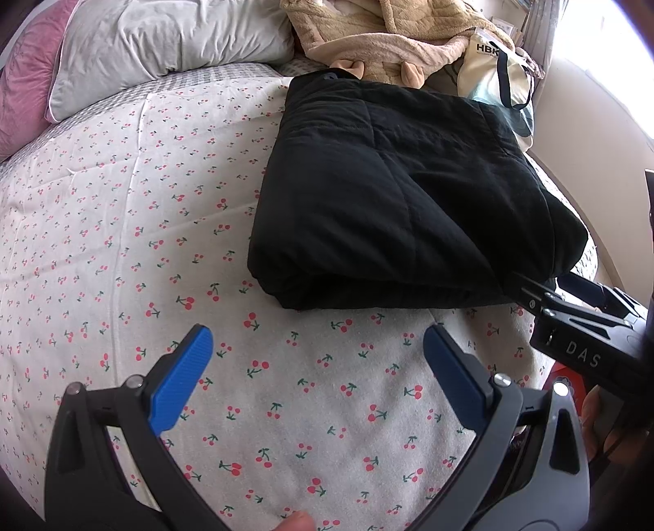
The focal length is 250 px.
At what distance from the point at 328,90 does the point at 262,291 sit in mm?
268

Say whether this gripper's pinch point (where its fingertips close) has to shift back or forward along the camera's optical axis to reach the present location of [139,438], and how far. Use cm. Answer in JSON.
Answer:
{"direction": "back", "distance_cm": 9.3}

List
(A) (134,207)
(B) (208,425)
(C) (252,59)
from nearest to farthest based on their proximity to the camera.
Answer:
(B) (208,425)
(A) (134,207)
(C) (252,59)

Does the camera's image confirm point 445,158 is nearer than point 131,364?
No

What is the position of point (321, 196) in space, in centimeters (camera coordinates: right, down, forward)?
(0.2, -4.5, 17.6)

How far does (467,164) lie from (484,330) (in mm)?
162

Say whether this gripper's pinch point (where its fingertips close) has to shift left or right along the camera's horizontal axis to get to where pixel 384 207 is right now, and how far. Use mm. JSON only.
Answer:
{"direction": "right", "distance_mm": 46}

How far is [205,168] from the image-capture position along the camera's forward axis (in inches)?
10.91

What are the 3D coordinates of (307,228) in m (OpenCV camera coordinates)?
(-0.007, -0.021, 0.167)

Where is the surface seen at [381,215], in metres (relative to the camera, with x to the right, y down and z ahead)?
(0.043, -0.031, 0.166)

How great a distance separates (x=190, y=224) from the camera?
234mm

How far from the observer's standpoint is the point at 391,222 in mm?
163

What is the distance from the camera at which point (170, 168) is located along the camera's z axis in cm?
27.3

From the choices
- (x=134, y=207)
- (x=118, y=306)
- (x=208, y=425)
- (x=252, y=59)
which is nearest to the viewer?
(x=208, y=425)

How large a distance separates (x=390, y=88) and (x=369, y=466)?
0.407 m

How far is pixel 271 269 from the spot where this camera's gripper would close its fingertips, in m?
0.060

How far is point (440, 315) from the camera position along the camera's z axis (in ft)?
0.678

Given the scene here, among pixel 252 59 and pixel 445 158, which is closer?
pixel 445 158

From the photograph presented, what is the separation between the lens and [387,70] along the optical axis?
419 millimetres

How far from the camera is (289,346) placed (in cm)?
18.0

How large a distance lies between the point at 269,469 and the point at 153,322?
149 mm

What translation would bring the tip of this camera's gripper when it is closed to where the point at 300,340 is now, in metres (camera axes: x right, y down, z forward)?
(-0.013, 0.026, 0.054)

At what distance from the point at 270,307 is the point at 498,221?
19.5cm

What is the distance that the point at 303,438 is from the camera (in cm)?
14.2

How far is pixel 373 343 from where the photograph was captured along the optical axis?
7.37 inches

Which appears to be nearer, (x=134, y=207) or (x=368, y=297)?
(x=368, y=297)

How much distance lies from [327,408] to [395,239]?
0.416 feet
